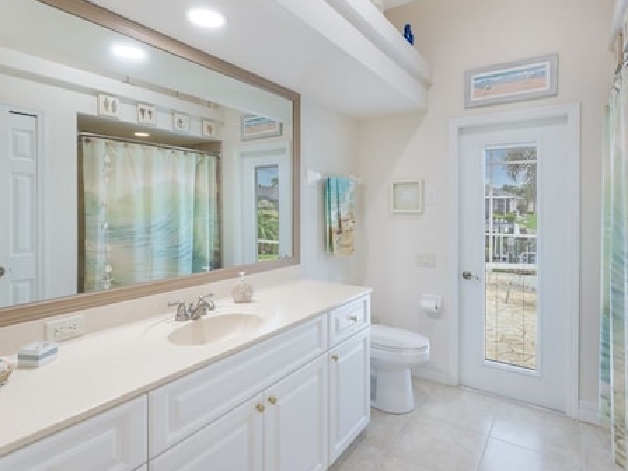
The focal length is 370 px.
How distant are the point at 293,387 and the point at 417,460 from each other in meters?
0.95

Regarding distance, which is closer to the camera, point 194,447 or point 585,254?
point 194,447

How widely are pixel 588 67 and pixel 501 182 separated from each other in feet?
2.80

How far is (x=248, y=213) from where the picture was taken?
2.19 metres

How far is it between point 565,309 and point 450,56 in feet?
6.30

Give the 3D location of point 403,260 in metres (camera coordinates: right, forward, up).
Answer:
(0.72, 2.96, -0.19)

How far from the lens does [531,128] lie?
7.91ft

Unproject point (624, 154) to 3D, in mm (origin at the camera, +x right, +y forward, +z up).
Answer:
(1407, 1594, 368)

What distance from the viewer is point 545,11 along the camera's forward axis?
89.1 inches

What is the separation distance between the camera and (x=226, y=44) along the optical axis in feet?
5.58

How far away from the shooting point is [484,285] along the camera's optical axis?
2676 mm

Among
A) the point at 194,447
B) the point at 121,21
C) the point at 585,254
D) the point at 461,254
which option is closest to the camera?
the point at 194,447

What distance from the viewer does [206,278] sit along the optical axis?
1906 millimetres

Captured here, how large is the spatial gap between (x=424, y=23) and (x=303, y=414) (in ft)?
9.07

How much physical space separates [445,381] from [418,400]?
338 mm

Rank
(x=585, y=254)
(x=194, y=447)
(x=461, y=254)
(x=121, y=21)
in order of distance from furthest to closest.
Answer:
(x=461, y=254)
(x=585, y=254)
(x=121, y=21)
(x=194, y=447)

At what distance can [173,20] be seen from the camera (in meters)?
1.48

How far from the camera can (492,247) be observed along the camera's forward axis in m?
2.62

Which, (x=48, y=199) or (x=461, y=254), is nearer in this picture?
(x=48, y=199)

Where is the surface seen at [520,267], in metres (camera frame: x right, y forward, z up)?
(1.45, 2.54, -0.21)

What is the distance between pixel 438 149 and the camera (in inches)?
107

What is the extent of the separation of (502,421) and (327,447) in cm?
126
